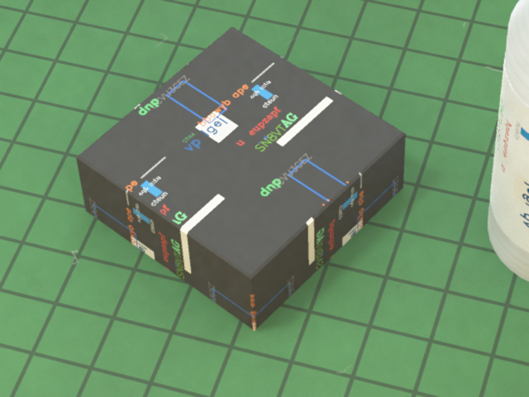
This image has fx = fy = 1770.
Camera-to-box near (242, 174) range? Roughly 570 mm from the viewpoint.
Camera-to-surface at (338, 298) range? Roughly 575 mm from the viewpoint.
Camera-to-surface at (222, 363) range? Roughly 561 mm from the viewpoint.
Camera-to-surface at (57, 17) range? Roughly 658 mm from the viewpoint.
